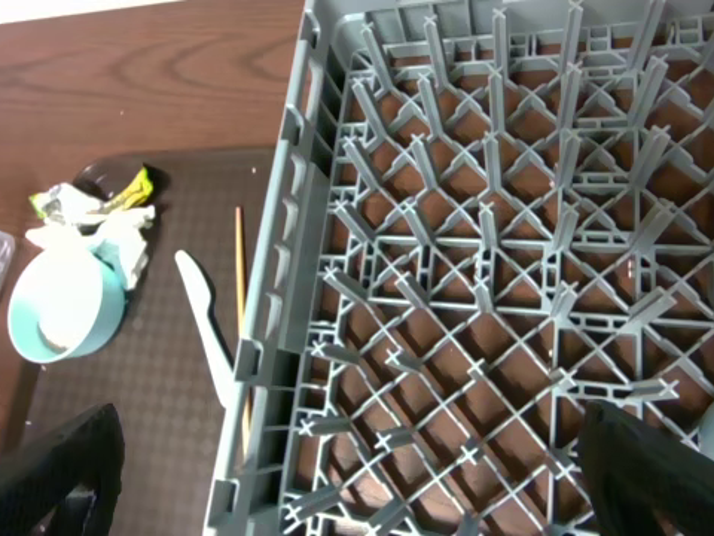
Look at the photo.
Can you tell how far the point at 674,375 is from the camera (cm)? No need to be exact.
About 34 centimeters.

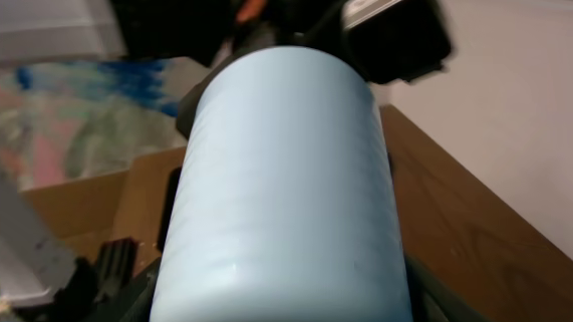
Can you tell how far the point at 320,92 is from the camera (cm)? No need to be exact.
About 10 centimeters.

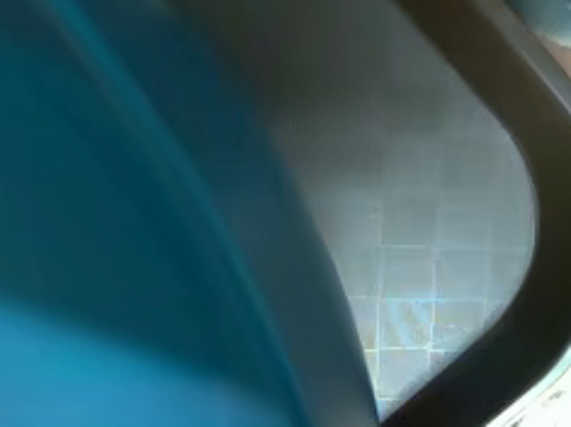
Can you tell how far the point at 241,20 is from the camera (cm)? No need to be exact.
About 16 centimeters.

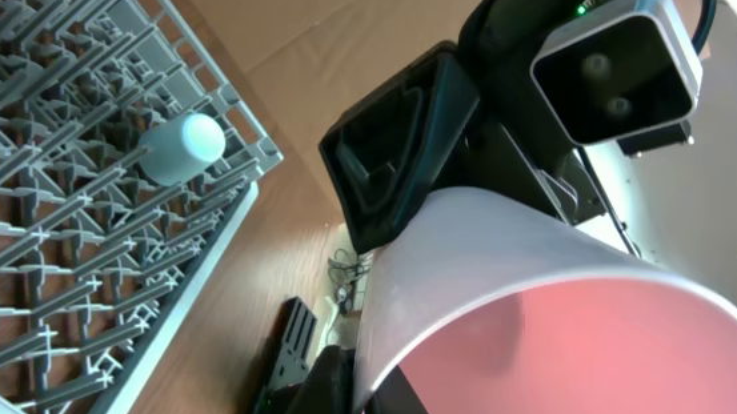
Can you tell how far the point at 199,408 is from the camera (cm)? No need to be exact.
About 48 centimeters.

